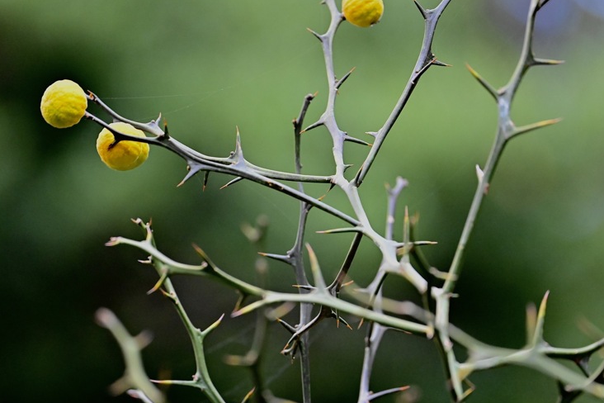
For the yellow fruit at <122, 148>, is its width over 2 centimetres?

Yes.

